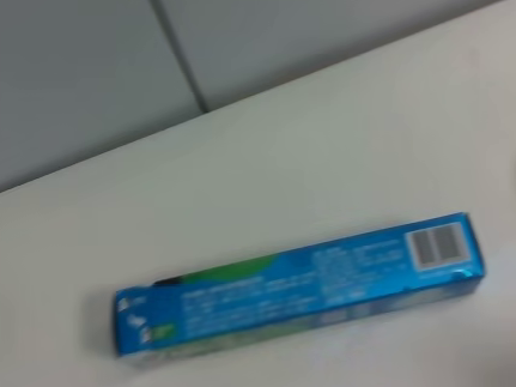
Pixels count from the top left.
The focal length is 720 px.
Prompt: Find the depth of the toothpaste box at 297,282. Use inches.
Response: 17.8 in

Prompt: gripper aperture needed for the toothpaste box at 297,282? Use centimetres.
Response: 5.4 cm

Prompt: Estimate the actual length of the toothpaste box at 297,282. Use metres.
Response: 0.231 m

